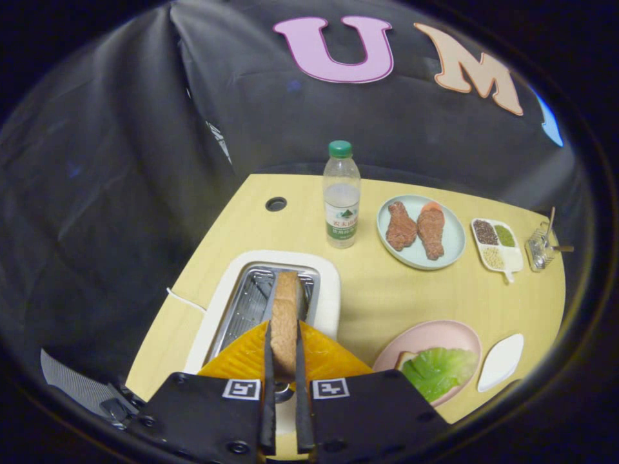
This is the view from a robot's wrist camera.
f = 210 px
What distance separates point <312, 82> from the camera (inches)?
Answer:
Estimated at 18.3 inches.
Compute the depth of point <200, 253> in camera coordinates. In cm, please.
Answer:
Point <200, 253> sits about 45.5 centimetres away.
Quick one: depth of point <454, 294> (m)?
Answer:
Its depth is about 0.321 metres.
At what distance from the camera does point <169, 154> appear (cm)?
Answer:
That's 48.4 centimetres.
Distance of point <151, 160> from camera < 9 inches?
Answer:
No
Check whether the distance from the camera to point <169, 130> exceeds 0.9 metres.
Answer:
No
